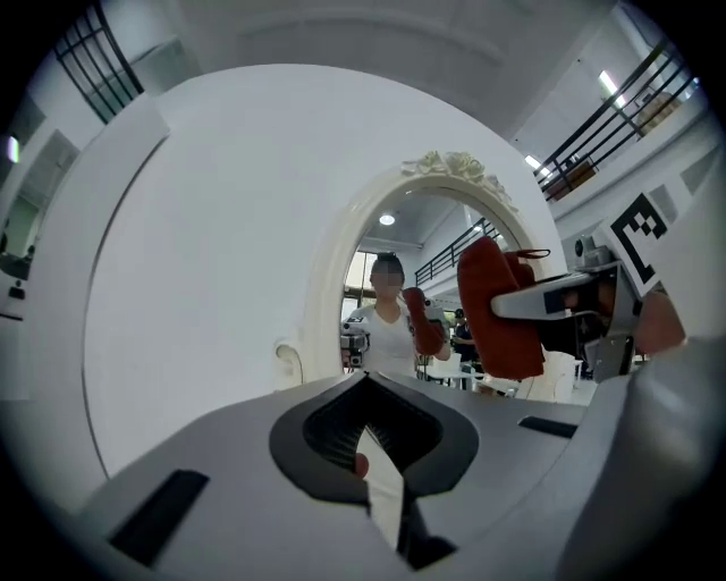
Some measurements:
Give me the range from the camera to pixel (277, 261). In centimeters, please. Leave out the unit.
24.0
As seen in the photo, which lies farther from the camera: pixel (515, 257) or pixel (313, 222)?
pixel (313, 222)
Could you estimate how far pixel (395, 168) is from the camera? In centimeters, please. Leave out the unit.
28.7
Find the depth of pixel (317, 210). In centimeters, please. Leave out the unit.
26.4
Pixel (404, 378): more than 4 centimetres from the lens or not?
yep
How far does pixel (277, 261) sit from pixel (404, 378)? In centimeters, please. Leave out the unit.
23.3
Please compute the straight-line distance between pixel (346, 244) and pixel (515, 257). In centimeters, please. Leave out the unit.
21.1
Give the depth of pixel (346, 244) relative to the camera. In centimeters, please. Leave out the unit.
24.3
